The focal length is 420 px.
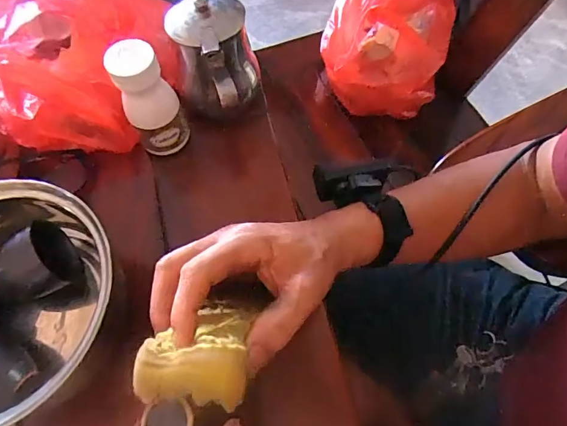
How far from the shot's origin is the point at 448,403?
1.577 feet

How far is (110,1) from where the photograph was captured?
0.396m

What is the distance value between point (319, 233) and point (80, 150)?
0.250 m

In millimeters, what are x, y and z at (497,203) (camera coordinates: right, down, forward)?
(190, -9, 363)

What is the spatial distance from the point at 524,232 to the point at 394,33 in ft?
1.356

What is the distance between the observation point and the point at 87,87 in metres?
0.395

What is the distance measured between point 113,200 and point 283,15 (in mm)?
1108

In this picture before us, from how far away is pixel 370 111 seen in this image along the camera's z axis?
757 millimetres

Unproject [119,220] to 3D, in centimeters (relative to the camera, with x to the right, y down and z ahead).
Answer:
(-16.7, 0.7, 43.2)

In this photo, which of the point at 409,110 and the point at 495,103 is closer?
the point at 409,110

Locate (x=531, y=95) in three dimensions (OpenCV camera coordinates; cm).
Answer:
(74.6, -35.3, 121.2)

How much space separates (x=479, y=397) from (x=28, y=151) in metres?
0.533

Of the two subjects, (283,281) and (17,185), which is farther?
(17,185)

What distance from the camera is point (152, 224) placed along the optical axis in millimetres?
444

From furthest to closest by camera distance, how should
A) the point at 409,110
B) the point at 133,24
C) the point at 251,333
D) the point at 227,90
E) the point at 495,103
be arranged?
1. the point at 495,103
2. the point at 409,110
3. the point at 133,24
4. the point at 227,90
5. the point at 251,333

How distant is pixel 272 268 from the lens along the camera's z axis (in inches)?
11.26

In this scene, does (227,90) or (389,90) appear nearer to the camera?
(227,90)

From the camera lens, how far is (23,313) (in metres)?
0.318

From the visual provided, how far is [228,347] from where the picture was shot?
0.240 metres

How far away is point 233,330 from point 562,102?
452mm

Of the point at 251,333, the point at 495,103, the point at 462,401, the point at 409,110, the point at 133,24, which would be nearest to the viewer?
the point at 251,333

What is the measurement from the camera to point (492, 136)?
0.474 m

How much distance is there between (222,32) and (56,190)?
0.606ft
